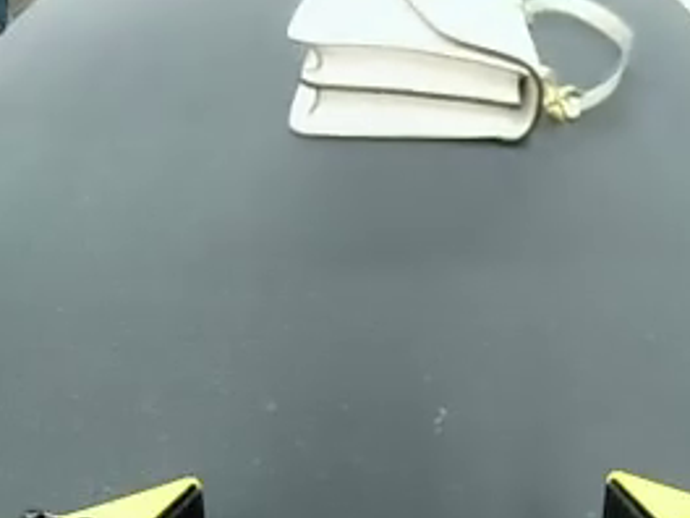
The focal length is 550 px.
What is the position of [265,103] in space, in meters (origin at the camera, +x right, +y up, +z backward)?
(-0.049, 0.094, -0.326)

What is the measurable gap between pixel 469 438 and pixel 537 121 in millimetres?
204

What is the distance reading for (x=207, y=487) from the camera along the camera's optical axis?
0.18m

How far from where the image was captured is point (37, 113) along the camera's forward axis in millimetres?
339

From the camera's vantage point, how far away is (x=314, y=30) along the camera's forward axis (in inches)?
10.38

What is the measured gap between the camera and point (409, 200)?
0.27 metres

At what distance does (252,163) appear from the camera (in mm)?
288

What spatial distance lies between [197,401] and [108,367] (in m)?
0.04

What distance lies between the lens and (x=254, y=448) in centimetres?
18.7

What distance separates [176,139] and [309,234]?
112 mm

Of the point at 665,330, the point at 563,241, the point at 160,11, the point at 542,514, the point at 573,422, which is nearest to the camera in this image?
the point at 542,514

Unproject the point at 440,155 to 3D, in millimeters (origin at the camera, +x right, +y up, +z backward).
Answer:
(50, 56, -291)

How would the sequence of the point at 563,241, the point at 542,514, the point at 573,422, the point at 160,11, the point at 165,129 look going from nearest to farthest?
the point at 542,514, the point at 573,422, the point at 563,241, the point at 165,129, the point at 160,11

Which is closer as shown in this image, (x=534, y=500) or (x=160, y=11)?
(x=534, y=500)

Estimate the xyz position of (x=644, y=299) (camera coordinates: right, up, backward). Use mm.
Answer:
(135, -18, -224)

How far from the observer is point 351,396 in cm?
20.0

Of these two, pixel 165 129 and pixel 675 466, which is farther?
pixel 165 129

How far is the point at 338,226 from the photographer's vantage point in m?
0.26

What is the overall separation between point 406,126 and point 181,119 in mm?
135

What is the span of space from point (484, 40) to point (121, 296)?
0.22m

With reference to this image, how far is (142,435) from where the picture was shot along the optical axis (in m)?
0.19

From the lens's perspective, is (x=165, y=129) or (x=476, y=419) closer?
(x=476, y=419)
